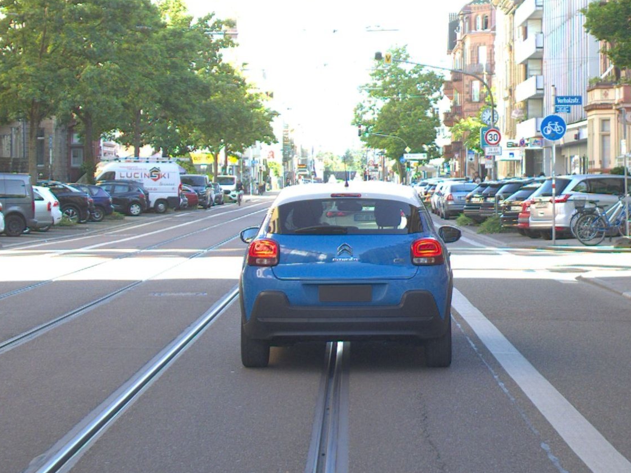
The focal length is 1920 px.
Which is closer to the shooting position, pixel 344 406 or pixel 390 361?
pixel 344 406

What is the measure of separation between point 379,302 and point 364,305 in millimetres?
126

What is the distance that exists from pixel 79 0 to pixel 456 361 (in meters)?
47.2

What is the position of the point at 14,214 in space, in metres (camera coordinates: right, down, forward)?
(-7.76, -0.58, 49.90)

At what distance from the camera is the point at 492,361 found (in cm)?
1595

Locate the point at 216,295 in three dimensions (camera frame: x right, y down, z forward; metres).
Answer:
(-1.28, 0.75, 24.96)

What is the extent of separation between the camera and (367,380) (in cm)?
1448

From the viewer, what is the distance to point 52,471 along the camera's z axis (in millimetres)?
10139

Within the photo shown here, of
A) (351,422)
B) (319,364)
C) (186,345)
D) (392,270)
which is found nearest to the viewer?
(351,422)

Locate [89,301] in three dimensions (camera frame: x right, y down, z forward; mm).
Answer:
(-2818, 815, 24129)

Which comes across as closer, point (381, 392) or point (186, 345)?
point (381, 392)

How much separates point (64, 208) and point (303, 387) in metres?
45.1

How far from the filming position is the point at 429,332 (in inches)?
573

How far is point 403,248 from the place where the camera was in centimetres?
1466

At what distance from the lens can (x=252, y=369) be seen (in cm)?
1511

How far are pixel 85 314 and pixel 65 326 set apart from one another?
5.79ft

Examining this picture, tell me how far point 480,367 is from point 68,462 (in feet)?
18.4

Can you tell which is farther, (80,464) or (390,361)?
(390,361)

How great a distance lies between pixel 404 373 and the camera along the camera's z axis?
1495 cm

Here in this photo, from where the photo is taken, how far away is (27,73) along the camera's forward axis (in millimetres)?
59749

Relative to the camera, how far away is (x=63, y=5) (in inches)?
2366

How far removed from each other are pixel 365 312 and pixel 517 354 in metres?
2.43

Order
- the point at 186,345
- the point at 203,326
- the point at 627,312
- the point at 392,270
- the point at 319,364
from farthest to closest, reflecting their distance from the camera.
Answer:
the point at 627,312, the point at 203,326, the point at 186,345, the point at 319,364, the point at 392,270
